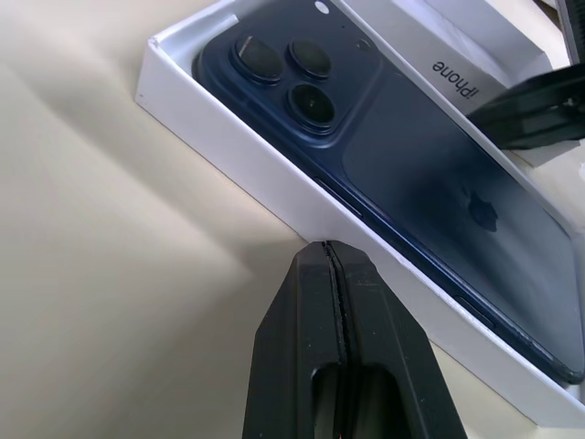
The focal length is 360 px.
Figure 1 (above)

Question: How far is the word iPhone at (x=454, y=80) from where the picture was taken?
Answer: 19.7 cm

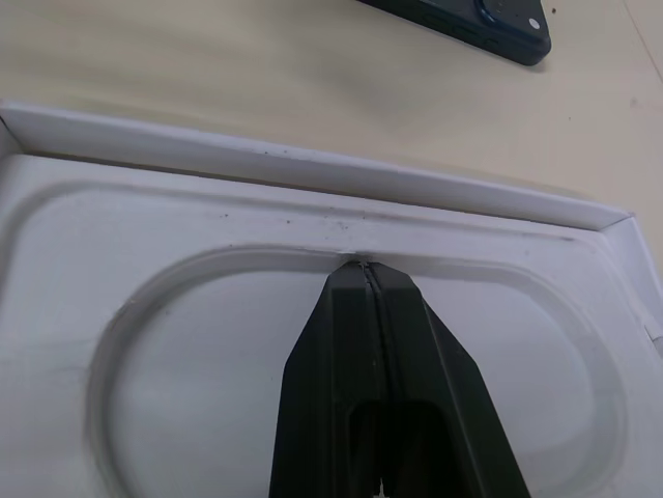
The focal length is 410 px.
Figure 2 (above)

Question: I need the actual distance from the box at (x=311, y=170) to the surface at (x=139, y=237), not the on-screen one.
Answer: 4.2 cm

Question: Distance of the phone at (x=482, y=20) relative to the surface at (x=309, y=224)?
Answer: 14.9 cm

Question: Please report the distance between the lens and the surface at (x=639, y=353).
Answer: 12.3 cm

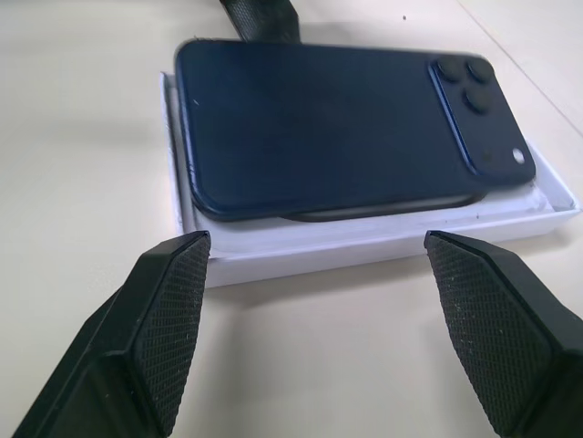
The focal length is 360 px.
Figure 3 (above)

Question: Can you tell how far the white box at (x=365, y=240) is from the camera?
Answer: 13.5 cm

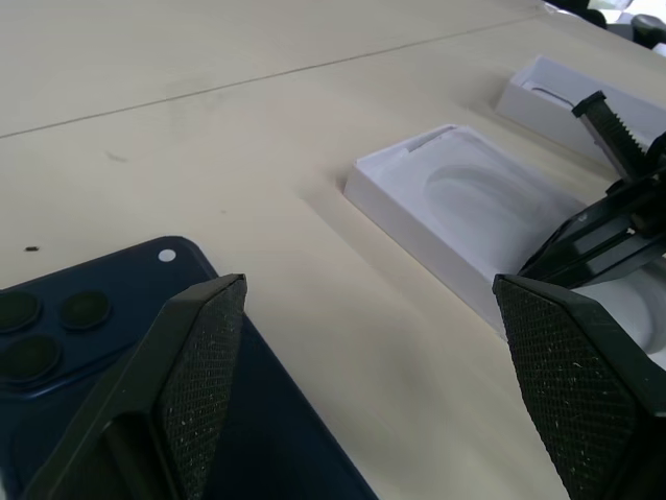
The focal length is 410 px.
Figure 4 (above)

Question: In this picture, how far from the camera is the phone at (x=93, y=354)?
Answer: 12.6 cm

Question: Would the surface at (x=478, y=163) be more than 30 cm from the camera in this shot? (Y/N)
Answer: N

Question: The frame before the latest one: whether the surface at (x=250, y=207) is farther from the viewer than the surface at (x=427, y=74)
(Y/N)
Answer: N

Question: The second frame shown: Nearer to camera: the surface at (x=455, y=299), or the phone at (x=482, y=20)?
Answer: the surface at (x=455, y=299)

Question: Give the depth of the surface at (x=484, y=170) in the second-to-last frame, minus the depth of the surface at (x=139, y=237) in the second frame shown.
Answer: 7.6 cm

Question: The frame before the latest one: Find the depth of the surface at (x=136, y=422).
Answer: 6.2 cm

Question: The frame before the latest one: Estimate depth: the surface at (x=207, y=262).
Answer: 9.9 cm

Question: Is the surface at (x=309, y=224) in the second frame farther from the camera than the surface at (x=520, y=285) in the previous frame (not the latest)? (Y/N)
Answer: Y

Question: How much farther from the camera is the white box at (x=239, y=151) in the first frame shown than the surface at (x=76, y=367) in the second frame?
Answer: 2.1 cm

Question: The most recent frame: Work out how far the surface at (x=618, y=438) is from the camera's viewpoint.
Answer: 5.9 cm

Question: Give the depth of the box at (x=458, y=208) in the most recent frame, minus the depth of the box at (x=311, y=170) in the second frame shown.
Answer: 12.5 cm

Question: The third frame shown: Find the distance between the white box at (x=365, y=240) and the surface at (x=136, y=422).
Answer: 9.6 cm

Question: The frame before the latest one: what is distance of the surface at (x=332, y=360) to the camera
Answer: 12.8 cm

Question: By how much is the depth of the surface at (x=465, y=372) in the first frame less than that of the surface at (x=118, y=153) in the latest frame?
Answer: 9.6 cm

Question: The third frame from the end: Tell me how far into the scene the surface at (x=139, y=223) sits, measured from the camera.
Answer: 8.6 cm

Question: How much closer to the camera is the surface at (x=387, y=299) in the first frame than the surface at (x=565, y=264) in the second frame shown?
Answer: 5.7 cm

